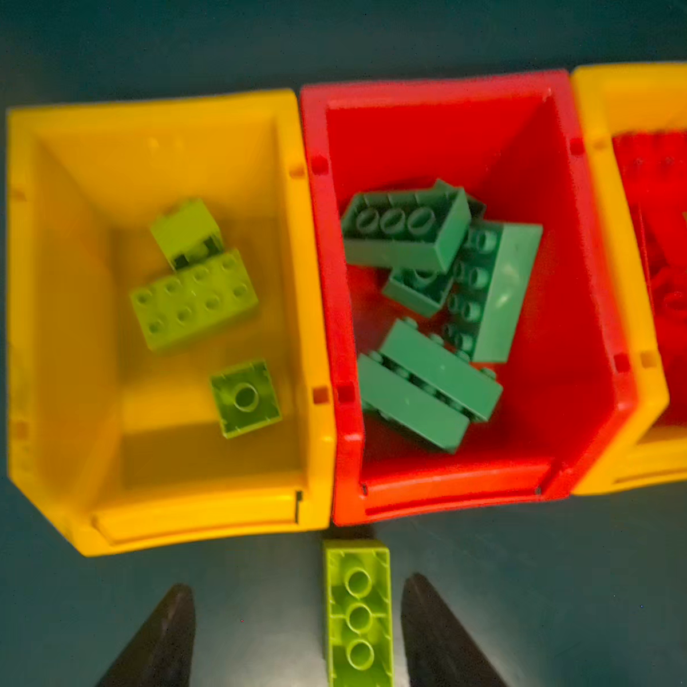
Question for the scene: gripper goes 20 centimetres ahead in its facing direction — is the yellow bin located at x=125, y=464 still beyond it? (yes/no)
No.

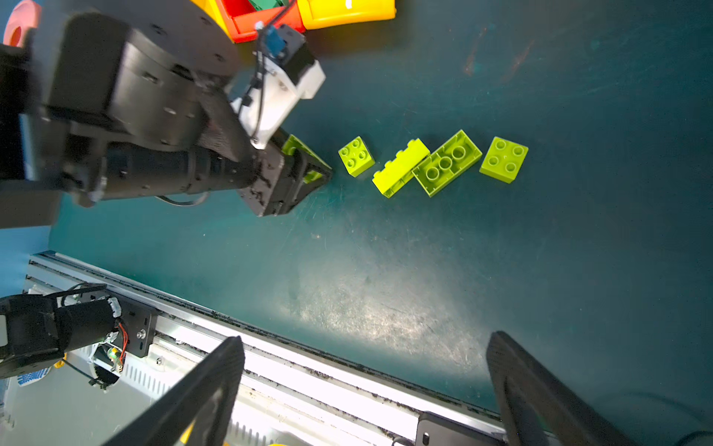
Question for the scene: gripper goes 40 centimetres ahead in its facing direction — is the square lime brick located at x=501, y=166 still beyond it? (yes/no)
No.

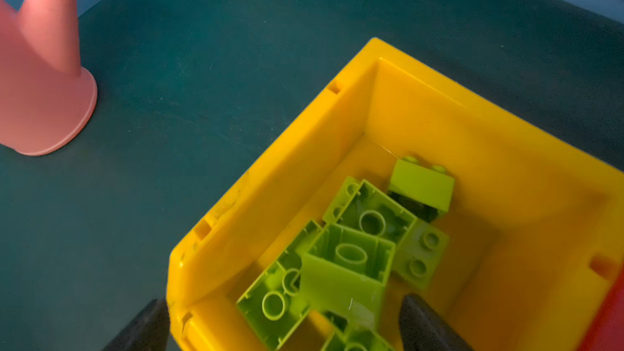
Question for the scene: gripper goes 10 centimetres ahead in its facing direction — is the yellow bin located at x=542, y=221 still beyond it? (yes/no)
No.

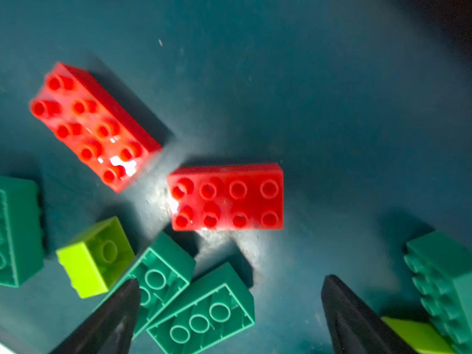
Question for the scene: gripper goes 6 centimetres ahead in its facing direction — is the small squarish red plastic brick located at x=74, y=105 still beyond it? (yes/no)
No.

